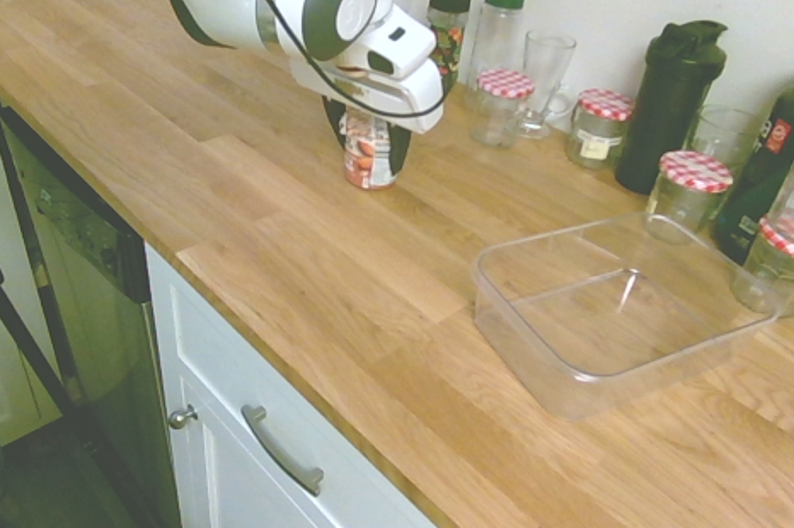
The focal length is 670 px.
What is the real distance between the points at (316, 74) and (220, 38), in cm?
18.1
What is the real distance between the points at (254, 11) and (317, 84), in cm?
22.2
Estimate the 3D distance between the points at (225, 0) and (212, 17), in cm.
2.4
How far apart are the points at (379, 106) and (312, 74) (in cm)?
9.8
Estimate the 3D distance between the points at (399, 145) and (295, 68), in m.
0.156
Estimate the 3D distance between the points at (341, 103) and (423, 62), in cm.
15.5
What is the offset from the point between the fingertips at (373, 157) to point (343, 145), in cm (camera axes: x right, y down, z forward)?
-3.9, -1.6, 0.6
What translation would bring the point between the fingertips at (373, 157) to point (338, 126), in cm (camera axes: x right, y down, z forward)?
-4.5, -3.6, -1.7
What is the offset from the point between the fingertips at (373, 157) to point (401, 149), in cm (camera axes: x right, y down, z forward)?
3.2, -0.1, -6.7
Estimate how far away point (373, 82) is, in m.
0.731
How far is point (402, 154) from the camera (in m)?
0.805
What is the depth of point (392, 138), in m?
0.787
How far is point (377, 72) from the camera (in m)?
0.696
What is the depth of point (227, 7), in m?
0.585
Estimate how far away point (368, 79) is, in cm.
73.2
